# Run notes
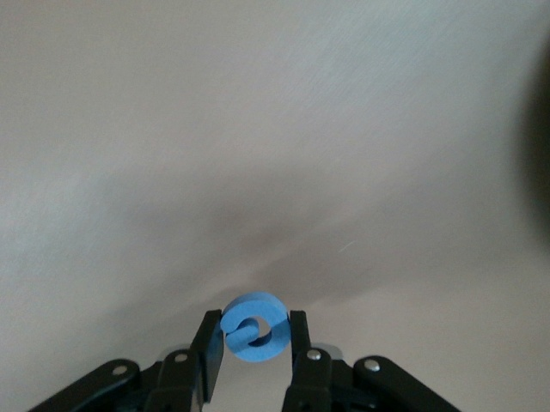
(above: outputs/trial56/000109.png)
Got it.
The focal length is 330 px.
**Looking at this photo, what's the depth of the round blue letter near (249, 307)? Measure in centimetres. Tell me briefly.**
Somewhere near 14.9 centimeters.

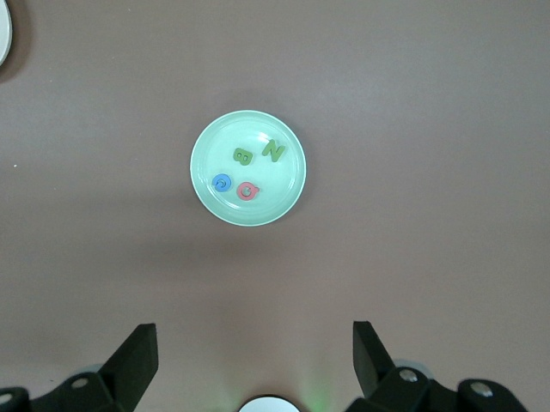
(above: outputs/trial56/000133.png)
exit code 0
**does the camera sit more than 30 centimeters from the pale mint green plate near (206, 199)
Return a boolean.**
True

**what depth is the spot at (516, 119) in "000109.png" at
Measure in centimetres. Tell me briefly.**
17.1 centimeters or so.

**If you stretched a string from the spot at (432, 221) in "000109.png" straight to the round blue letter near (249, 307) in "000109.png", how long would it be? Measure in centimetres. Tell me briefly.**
Best guess: 10.9 centimeters.

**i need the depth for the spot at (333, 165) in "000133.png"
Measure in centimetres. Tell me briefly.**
Depth: 58.5 centimeters.

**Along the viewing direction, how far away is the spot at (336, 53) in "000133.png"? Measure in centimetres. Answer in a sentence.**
It's 54.6 centimeters away.

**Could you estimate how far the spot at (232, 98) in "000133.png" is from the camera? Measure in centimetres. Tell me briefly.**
Looks like 56.8 centimeters.

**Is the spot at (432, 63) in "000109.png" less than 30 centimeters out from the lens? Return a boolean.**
True

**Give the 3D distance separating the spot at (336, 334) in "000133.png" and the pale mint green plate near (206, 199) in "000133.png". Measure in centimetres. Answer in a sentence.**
It's about 36.3 centimeters.

